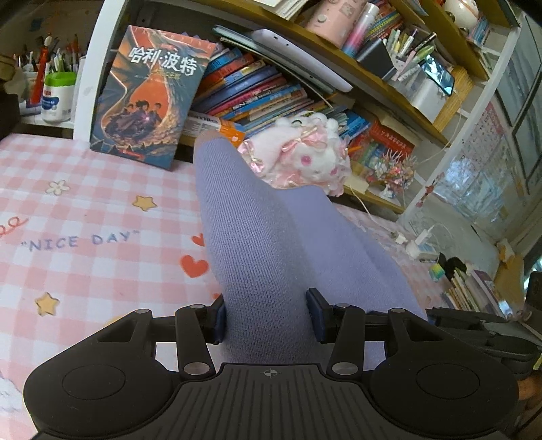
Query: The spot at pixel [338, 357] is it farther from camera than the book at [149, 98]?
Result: no
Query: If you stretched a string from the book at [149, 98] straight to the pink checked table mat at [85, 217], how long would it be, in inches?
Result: 8.7
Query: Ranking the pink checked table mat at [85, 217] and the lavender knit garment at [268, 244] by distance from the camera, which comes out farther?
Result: pink checked table mat
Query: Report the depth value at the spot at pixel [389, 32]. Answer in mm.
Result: 418
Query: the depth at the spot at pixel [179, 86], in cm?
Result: 34.0
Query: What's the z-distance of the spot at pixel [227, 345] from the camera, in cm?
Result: 11.1
